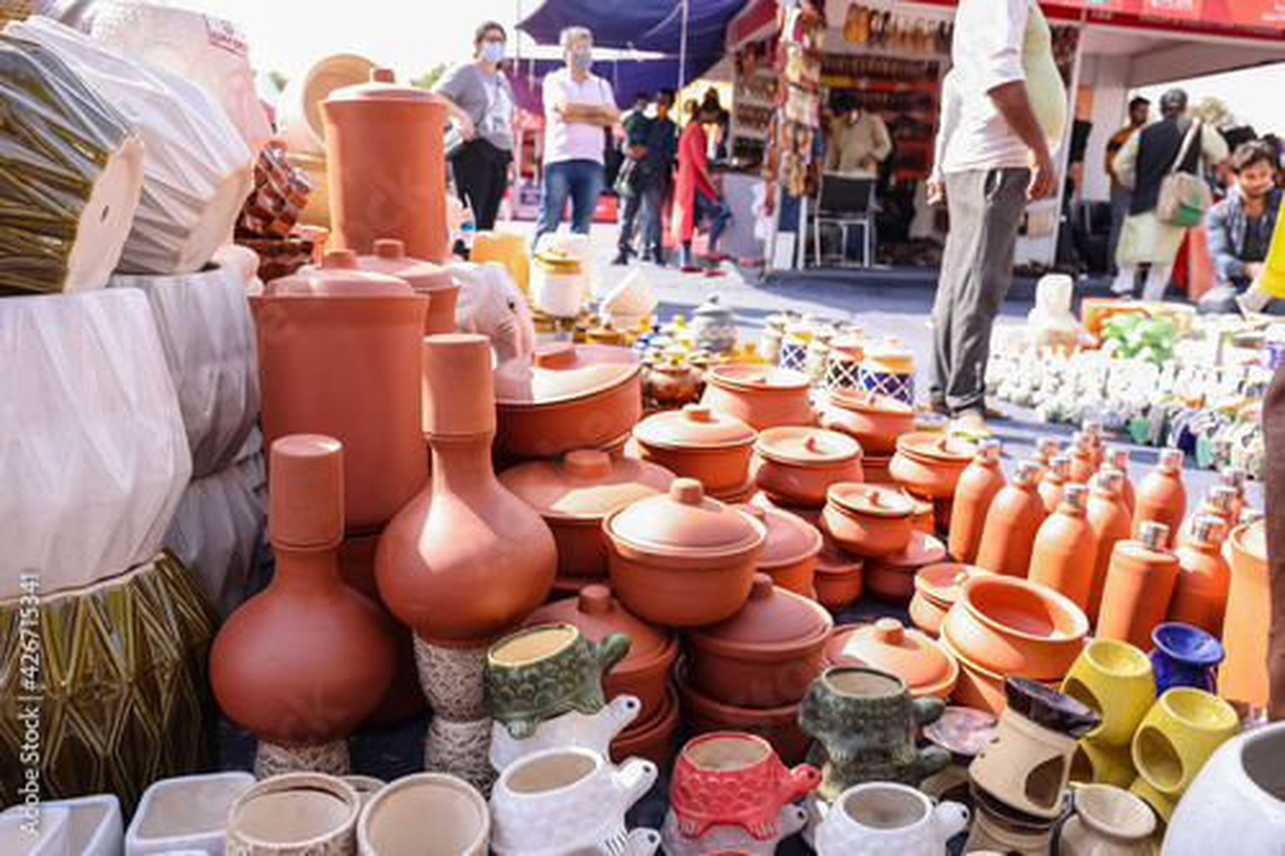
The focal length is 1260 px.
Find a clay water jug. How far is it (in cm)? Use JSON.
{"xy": [463, 517], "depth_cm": 123.1}
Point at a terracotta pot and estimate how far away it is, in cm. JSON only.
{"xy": [386, 165], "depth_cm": 157.5}
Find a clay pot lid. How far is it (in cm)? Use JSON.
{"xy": [584, 484], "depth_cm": 146.1}
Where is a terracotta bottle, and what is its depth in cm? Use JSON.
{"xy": [304, 618], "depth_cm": 122.6}
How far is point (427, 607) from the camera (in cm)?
121.1
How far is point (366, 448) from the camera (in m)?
1.34
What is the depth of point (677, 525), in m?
1.31
